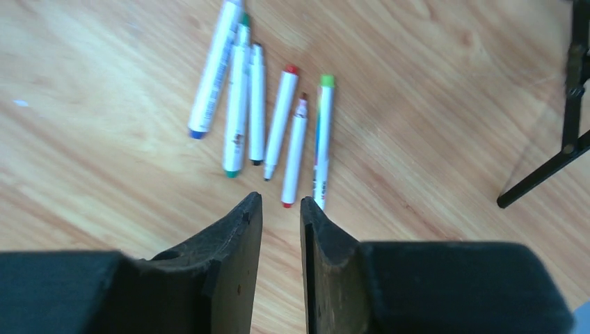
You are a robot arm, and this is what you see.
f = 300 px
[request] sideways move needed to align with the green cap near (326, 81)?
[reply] Right: 0.03 m.
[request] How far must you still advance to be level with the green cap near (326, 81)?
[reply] About 0.09 m.
